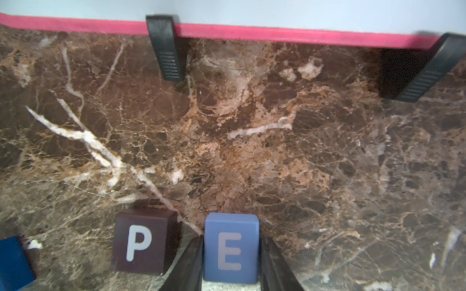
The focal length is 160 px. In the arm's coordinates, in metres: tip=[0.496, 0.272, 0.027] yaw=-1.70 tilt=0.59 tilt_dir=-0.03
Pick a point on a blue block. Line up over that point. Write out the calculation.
Blue block: at (232, 230)
Where the gripper would land: (231, 242)
Gap right in the image ≈ 0.000 m
Gap up in the image ≈ 0.009 m
Image right, in the arm's axes = (cos(yaw), sin(yaw)) = (cos(-1.70), sin(-1.70)) = (-0.129, -0.992)
Image up, in the arm's axes = (-sin(yaw), cos(yaw)) = (0.992, -0.129)
Move = gap right * image right + gap up * image up = 0.000 * (-0.129, -0.992) + 0.009 * (0.992, -0.129) = (0.009, -0.001) m
Goal = tip + move = (0.496, 0.272) + (0.009, -0.001) = (0.505, 0.271) m
Length of the move = sqrt(0.009^2 + (-0.001)^2) = 0.009 m
Lined up before the move (within 0.02 m)? 0.009 < 0.02, so yes
